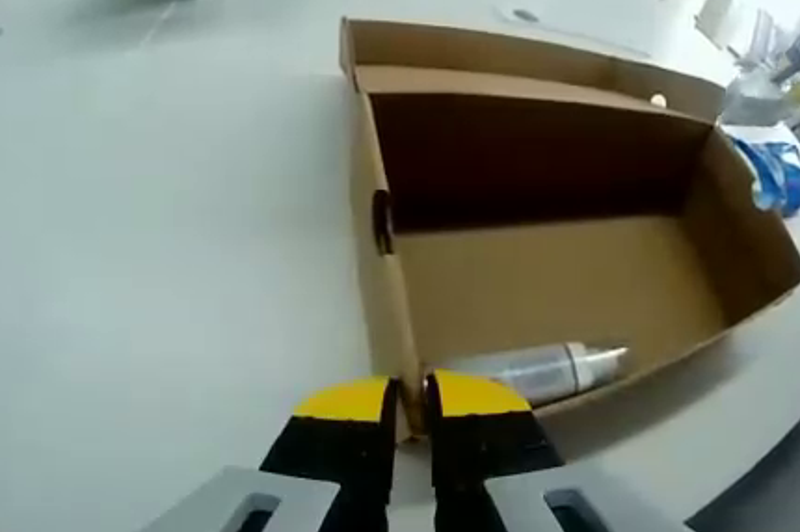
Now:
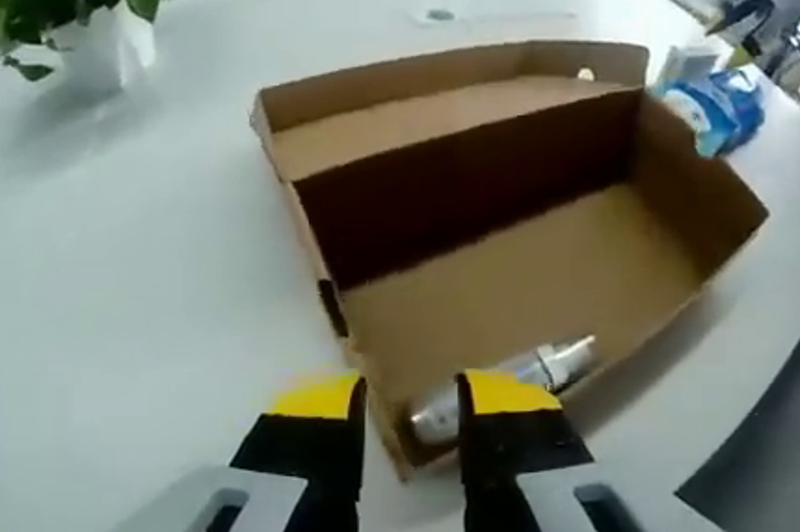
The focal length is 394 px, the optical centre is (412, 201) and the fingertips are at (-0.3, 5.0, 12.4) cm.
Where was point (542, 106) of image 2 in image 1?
[620, 106]
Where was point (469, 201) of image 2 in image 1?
[529, 181]
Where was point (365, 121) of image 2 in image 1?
[445, 74]
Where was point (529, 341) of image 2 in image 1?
[564, 333]
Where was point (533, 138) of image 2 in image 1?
[603, 137]
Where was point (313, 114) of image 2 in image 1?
[392, 60]
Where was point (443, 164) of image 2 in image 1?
[518, 129]
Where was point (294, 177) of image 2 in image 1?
[372, 90]
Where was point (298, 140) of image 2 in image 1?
[376, 70]
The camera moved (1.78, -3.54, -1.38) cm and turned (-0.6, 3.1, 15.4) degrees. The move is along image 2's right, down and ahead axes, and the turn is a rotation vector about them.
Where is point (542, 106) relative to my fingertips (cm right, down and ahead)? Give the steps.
In image 1: (620, 106)
Lens distortion: too large to triangulate
Depth ≈ 25.1 cm
Right of the camera ≈ 8.8 cm
Down from the camera ≈ -6.4 cm
From the fingertips = (right, down, depth) - fingertips = (8.8, -6.4, 25.1) - (-0.3, 5.0, 12.4) = (9.1, -11.4, 12.7) cm
Between the fingers? no
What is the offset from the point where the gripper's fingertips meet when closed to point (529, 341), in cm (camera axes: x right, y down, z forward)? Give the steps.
In image 1: (564, 333)
Lens distortion: significant, but it mostly cancels in the depth
With the camera's turn undone = (564, 333) rotated by (0.6, -3.1, -15.4) degrees = (568, 285)
Disparity in y = 285 - 341 = -56 px
Pixels from centre = 285 - 201 = 84 px
Depth = (focal length * move down - pixels from centre * move ahead) / disparity = (394 * (-3.54) - 84 * (-1.38)) / (-56) = (-1394.76 - (-115.92)) / (-56) = -1278.84 / (-56) = 22.8 cm
Right of the camera ≈ 7.3 cm
Down from the camera ≈ 8.7 cm
From the fingertips = (right, down, depth) - fingertips = (7.3, 8.7, 22.8) - (-0.3, 5.0, 12.4) = (7.6, 3.7, 10.4) cm
Between the fingers? no
